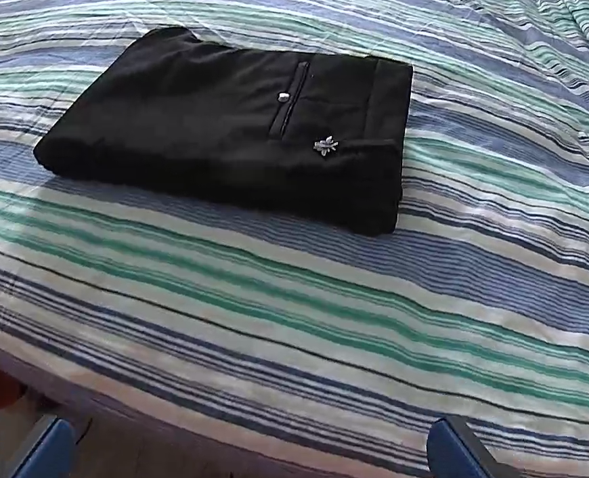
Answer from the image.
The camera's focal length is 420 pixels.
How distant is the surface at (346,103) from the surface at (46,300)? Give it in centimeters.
Around 29.3 centimeters
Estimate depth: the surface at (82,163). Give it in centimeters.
Around 33.0 centimeters
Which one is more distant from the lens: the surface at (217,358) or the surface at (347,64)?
The surface at (347,64)
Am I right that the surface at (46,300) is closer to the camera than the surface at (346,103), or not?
Yes
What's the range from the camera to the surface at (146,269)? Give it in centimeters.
Around 29.3 centimeters
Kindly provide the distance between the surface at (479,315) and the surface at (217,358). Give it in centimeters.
Around 19.6 centimeters
